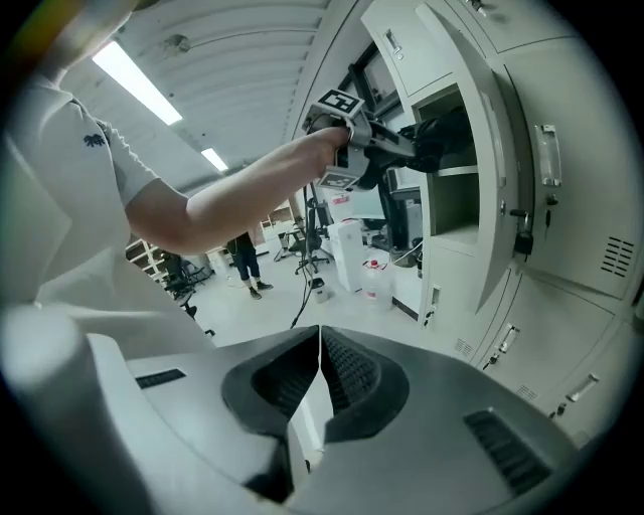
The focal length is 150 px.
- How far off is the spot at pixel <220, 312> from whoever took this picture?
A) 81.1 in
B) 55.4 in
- A
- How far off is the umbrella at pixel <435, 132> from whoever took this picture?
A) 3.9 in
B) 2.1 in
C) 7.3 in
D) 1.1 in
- C
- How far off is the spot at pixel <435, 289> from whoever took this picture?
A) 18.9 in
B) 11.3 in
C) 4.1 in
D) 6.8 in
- A
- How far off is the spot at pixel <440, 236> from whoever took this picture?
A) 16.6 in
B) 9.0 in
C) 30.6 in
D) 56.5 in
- A
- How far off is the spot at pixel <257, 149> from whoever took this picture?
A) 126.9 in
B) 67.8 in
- A
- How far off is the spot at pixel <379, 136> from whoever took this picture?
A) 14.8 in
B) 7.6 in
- B
